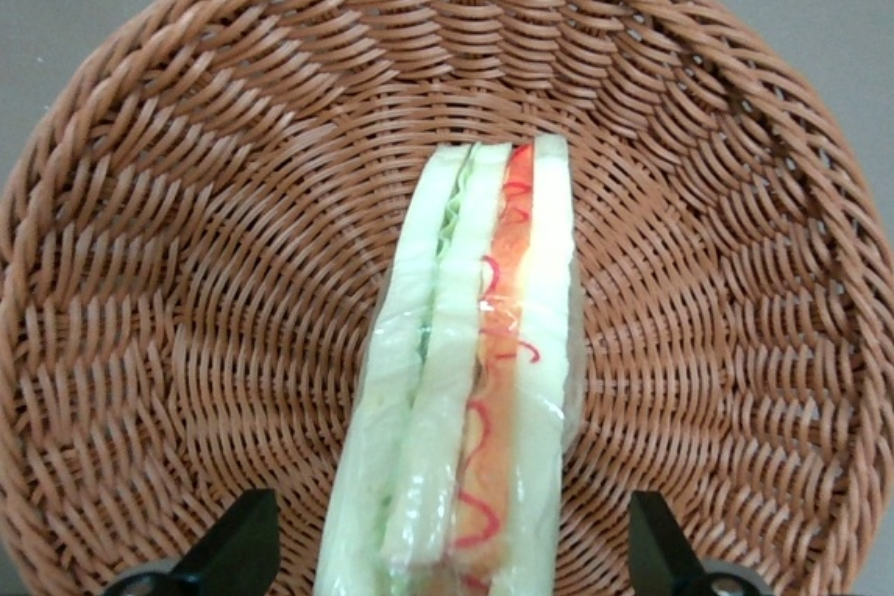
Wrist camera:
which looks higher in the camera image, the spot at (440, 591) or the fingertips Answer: The fingertips
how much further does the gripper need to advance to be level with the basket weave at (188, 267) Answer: 72 mm
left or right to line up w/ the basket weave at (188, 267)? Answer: Left
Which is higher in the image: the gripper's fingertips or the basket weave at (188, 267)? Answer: The basket weave at (188, 267)
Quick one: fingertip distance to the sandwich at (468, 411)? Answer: 40 mm
